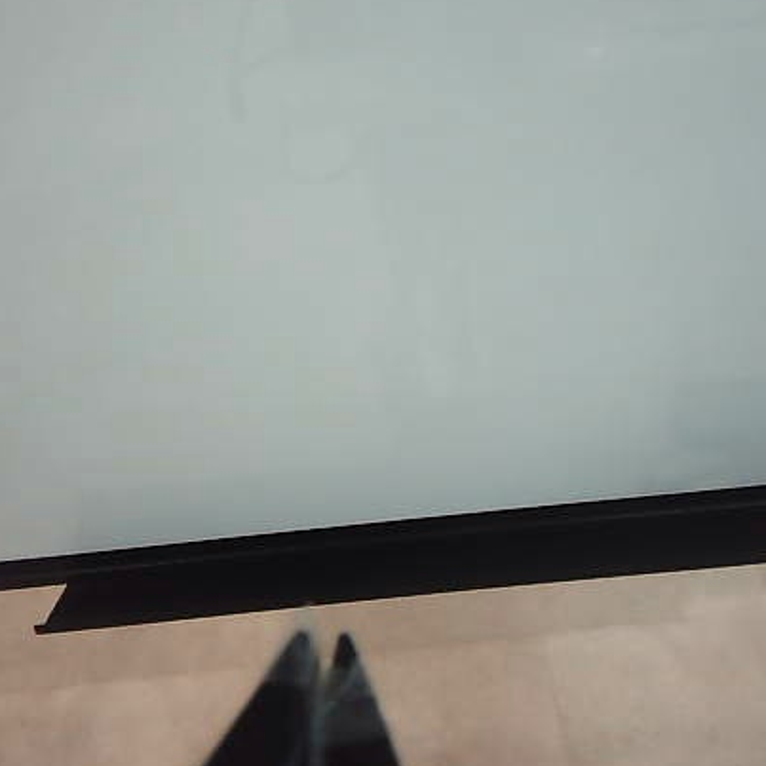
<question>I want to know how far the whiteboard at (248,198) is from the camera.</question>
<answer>444 mm</answer>
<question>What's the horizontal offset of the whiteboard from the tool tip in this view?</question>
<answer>left 73 mm</answer>
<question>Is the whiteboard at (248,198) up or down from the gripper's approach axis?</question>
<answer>down</answer>
